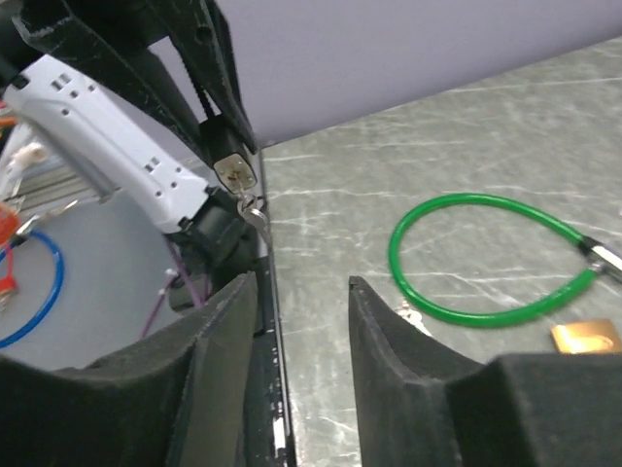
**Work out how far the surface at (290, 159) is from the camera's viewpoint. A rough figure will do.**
~28 in

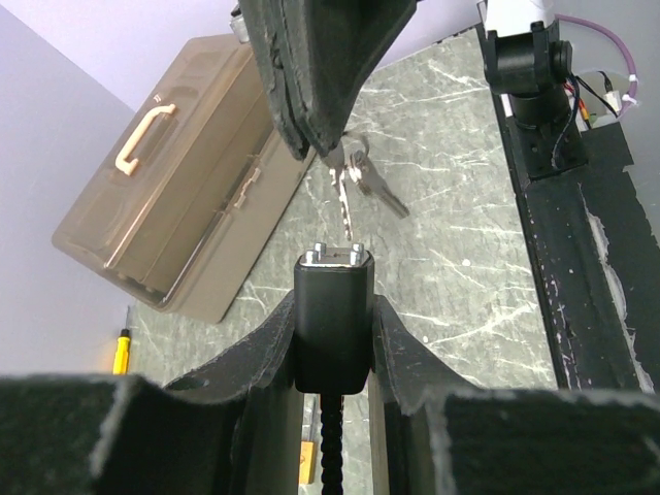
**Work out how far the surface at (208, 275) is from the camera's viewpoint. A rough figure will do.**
~27 in

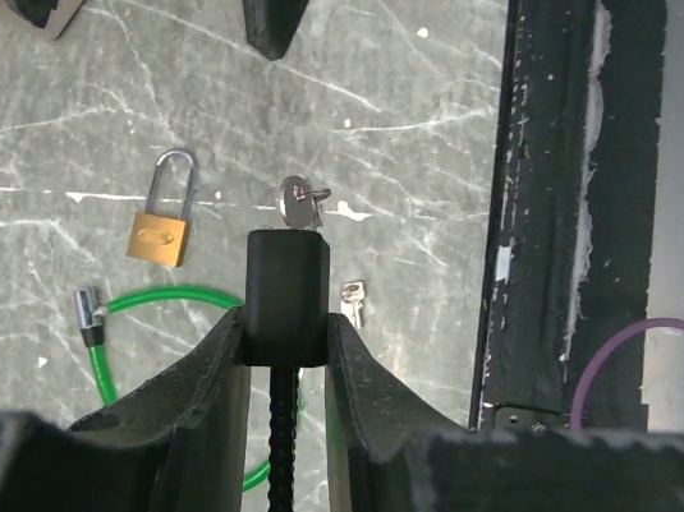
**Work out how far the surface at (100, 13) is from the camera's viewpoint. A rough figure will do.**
~23 in

